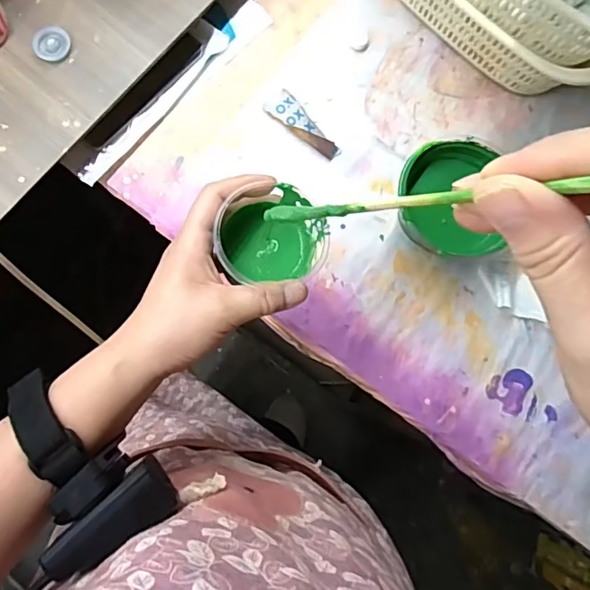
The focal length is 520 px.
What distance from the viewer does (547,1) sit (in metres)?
0.457

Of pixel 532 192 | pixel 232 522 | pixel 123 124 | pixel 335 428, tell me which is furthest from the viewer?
pixel 335 428

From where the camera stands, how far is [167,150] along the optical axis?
1.678 feet

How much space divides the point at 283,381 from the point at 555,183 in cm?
106.4

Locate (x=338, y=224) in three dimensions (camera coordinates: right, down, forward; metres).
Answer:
(0.042, -0.074, 0.533)

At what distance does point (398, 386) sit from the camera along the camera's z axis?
521 millimetres

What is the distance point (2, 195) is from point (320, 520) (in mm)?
363

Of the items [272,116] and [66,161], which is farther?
[272,116]

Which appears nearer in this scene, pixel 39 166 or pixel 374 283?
pixel 39 166

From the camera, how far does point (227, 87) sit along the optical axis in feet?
1.740

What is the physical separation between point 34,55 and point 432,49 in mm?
424

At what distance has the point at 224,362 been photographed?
118.5cm

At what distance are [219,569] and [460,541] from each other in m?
1.149

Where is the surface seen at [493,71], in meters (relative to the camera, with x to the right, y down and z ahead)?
(0.209, -0.239, 0.560)

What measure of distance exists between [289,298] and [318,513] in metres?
0.139

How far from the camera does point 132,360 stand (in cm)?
28.0

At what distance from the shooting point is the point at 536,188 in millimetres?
139

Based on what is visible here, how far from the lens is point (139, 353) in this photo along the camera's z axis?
28.1 centimetres

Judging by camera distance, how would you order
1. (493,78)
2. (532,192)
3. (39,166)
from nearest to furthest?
(532,192), (39,166), (493,78)

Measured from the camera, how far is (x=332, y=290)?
521mm

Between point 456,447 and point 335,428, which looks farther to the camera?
point 335,428

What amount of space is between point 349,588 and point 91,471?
13.5 cm

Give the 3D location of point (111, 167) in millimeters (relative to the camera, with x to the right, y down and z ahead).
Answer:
(-185, -128, 493)
